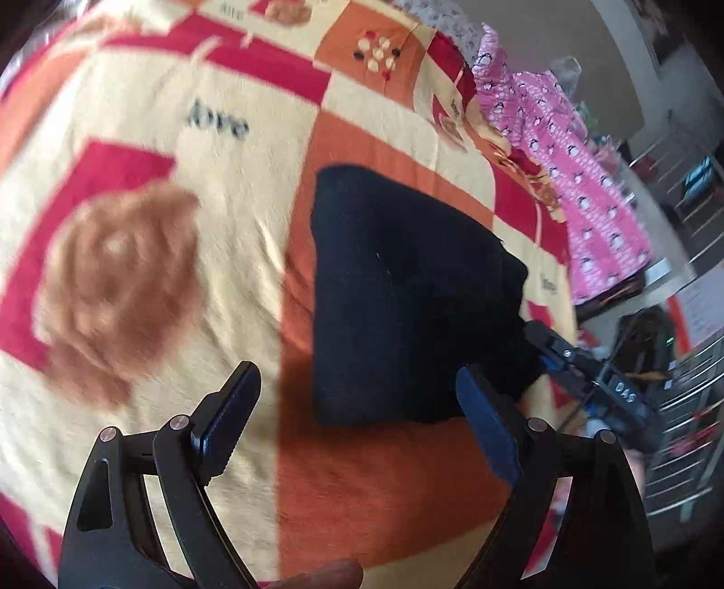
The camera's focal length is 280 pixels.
Determine whether the point at <349, 240> or the point at <246, 463> is closer to the camera.
=> point at <246, 463>
How far back from the lens is the point at <502, 107>? I need it in mm. Digits only.
=> 763
please estimate depth for the point at <168, 370>
I need it in mm. Digits only.
=> 103
How far from the camera would you say the point at <131, 378> is? I need it in mm. Digits only.
=> 91
How far would I have to move to get from the point at <543, 197> to the point at <246, 463> in a straight line? I need it in mm. Digits only.
=> 1107
depth from camera for the point at <362, 143>
I need it in mm. Digits only.
=> 224
